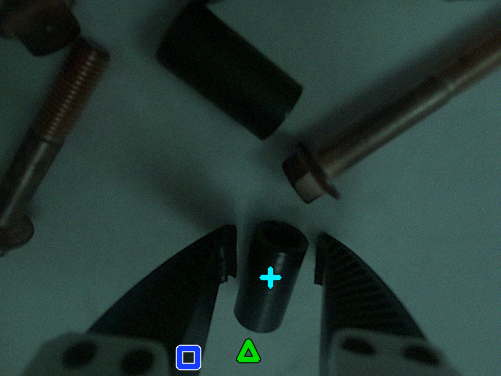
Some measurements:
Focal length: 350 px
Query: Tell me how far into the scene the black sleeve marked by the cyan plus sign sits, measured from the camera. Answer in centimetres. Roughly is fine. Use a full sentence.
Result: The z-distance from the camera to the black sleeve marked by the cyan plus sign is 12 centimeters.
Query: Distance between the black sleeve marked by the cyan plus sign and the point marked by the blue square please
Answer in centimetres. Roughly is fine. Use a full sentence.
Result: The estimated distance from the point marked by the blue square to the black sleeve marked by the cyan plus sign is 4 centimeters.
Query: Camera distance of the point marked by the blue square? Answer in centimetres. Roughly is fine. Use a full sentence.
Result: By my estimate, the point marked by the blue square is 9 centimeters from the camera.
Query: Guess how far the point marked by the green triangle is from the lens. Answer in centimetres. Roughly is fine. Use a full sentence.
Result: The point marked by the green triangle sits 15 centimeters from the camera.
